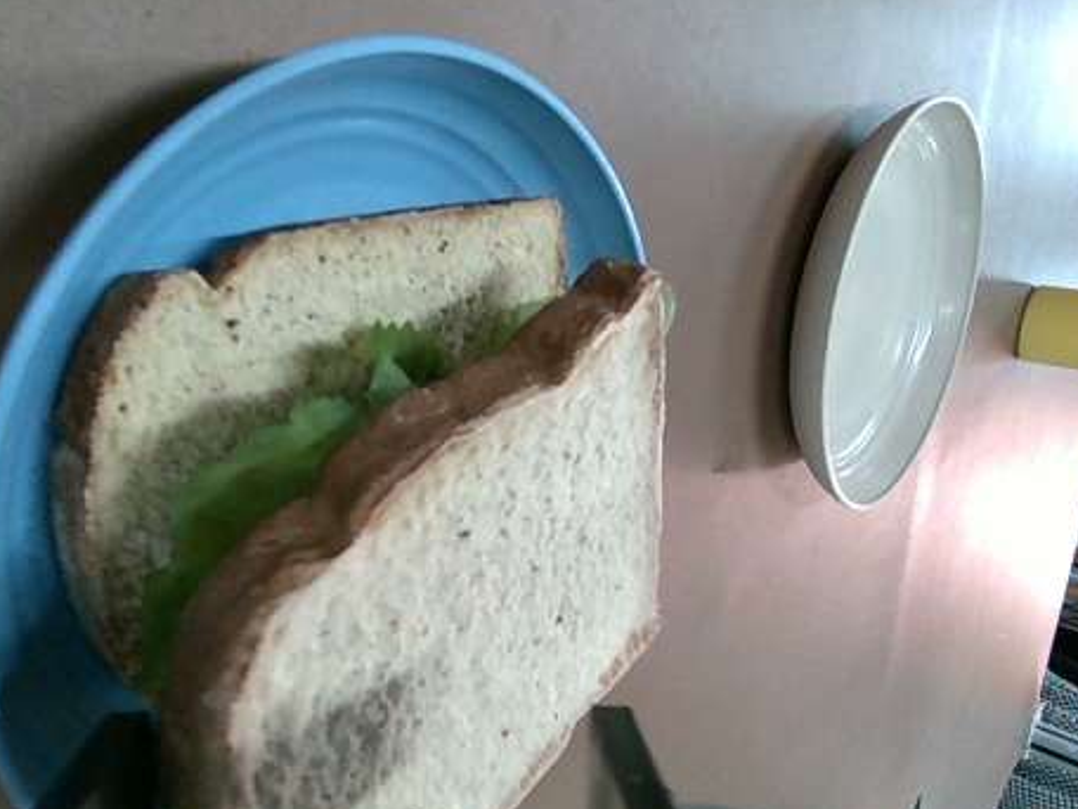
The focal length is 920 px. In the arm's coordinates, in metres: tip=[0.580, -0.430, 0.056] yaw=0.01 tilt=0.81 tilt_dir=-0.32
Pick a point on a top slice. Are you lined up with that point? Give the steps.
Top slice: at (426, 649)
Where the gripper would land, going straight down: (375, 744)
Error right in the picture ≈ 0.012 m
Error up in the picture ≈ 0.014 m
Picture right, in the arm's axes = (cos(yaw), sin(yaw)) = (cos(0.01), sin(0.01)) = (1.000, 0.010)
Picture up, in the arm's axes = (-sin(yaw), cos(yaw)) = (-0.010, 1.000)
Move = error right · picture right + error up · picture up = 0.012 · (1.000, 0.010) + 0.014 · (-0.010, 1.000) = (0.012, 0.014) m
New position = tip + move = (0.580, -0.430) + (0.012, 0.014) = (0.592, -0.416) m
Length of the move = √(0.012² + 0.014²) = 0.018 m
Lined up (within 0.02 m)? 0.018 < 0.02, so yes
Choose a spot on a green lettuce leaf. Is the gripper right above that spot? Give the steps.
Green lettuce leaf: at (263, 495)
Where the gripper would land, going straight down: (375, 744)
Error right in the picture ≈ -0.001 m
Error up in the picture ≈ 0.040 m
Picture right, in the arm's axes = (cos(yaw), sin(yaw)) = (cos(0.01), sin(0.01)) = (1.000, 0.010)
Picture up, in the arm's axes = (-sin(yaw), cos(yaw)) = (-0.010, 1.000)
Move = error right · picture right + error up · picture up = -0.001 · (1.000, 0.010) + 0.040 · (-0.010, 1.000) = (-0.001, 0.040) m
New position = tip + move = (0.580, -0.430) + (-0.001, 0.040) = (0.579, -0.390) m
Length of the move = √((-0.001)² + 0.040²) = 0.040 m
Lined up (within 0.02 m)? 0.040 ≥ 0.02, so no
